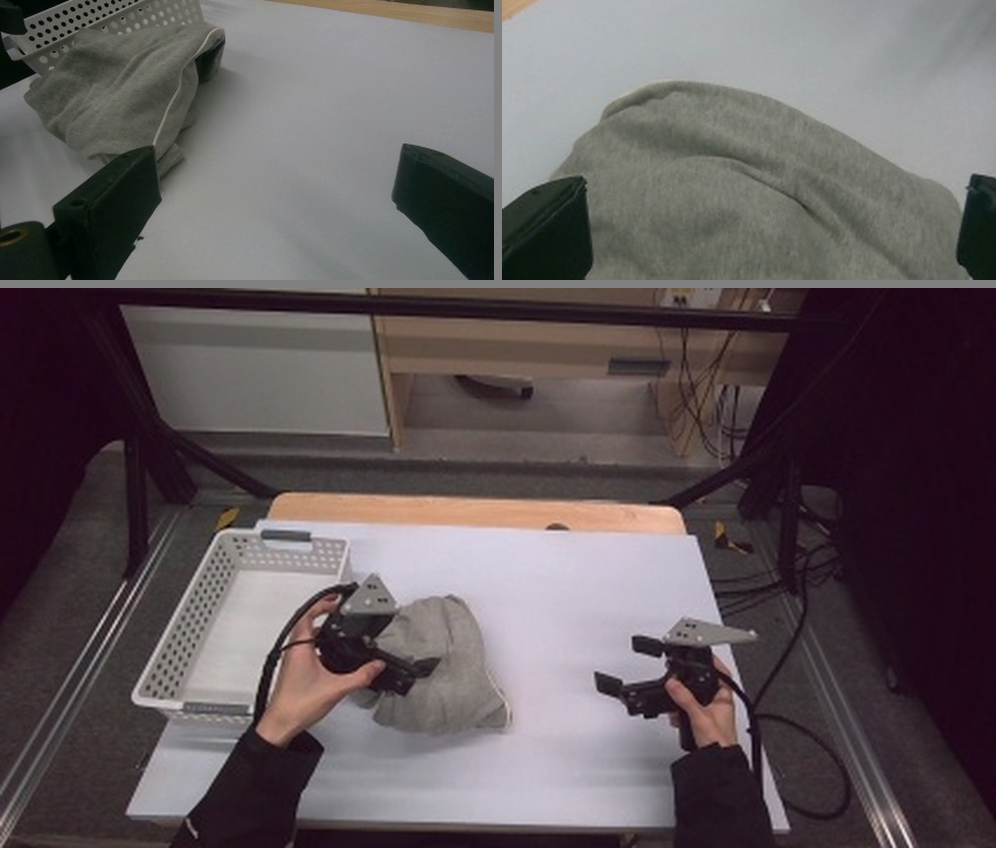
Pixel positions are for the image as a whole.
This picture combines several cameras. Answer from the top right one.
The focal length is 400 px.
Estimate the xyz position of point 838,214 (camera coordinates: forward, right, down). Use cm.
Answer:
(17.0, 3.8, 3.2)

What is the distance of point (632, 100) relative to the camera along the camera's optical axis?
21.3cm

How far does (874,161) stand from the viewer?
0.18 meters

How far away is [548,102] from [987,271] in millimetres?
303

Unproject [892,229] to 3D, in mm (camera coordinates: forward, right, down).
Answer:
(167, 60, 38)

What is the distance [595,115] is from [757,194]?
0.19 meters

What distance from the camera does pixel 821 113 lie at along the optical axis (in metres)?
0.30

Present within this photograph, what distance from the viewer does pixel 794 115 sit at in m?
0.20

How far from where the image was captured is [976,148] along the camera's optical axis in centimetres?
27.9

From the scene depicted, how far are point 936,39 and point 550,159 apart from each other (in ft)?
1.04

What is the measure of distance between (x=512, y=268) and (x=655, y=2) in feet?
1.13

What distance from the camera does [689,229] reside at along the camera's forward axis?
0.482ft

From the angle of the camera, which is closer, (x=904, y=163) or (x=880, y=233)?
(x=880, y=233)

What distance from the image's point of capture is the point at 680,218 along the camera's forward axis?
0.15m

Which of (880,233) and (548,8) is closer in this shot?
(880,233)

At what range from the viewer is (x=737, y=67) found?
0.32 meters

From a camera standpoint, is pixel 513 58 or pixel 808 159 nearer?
pixel 808 159

